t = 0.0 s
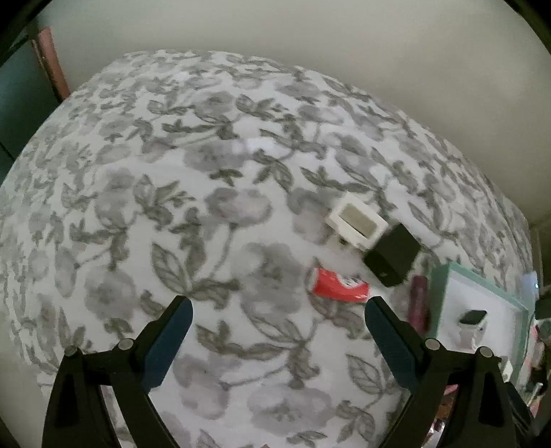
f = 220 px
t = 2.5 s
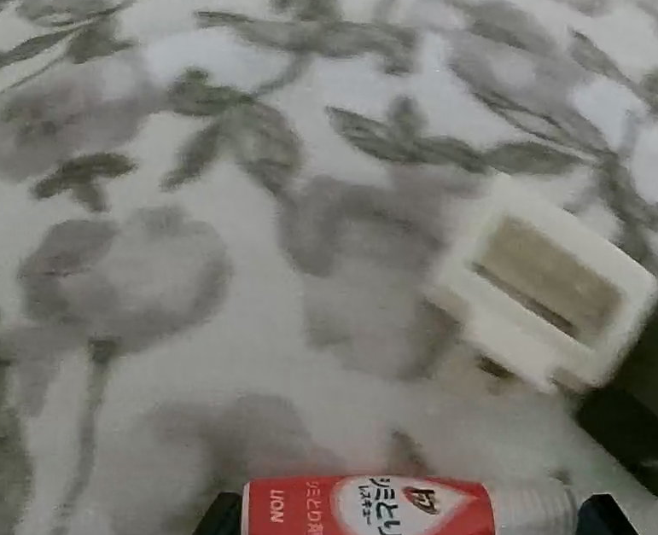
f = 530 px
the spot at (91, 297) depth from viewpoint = 14.1 cm
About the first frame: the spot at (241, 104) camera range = 28.8 cm
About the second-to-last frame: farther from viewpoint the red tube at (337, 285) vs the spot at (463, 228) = The spot at (463, 228)
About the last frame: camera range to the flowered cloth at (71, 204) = 15.4 cm
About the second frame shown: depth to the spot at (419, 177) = 15.8 cm
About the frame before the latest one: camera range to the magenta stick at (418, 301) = 18.6 cm
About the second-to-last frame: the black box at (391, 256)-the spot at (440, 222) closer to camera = The black box at (391, 256)
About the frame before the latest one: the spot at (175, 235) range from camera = 20.0 cm
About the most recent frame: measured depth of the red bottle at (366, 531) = 9.5 cm
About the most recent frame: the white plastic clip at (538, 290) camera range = 11.8 cm
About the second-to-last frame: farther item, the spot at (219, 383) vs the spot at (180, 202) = The spot at (180, 202)
